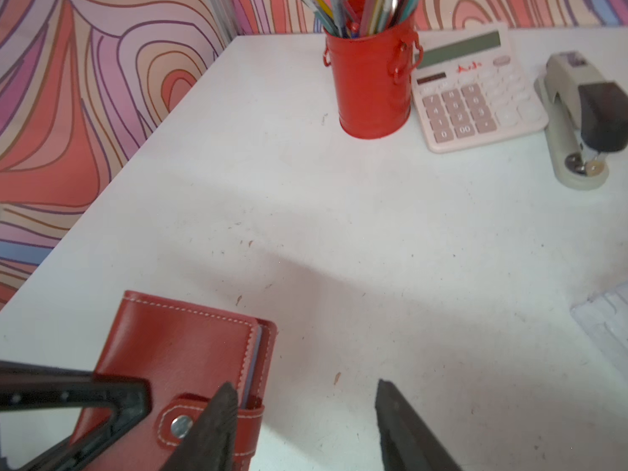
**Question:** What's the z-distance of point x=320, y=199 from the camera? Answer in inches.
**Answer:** That's 13.2 in.

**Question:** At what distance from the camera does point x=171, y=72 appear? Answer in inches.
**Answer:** Point x=171, y=72 sits about 21.6 in away.

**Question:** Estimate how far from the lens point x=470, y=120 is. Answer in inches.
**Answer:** Around 12.6 in.

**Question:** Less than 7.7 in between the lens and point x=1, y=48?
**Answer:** No

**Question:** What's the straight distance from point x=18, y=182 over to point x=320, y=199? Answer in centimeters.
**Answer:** Best guess: 43.9 cm.

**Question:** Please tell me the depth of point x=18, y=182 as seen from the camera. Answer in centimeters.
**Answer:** Maybe 39.0 cm.

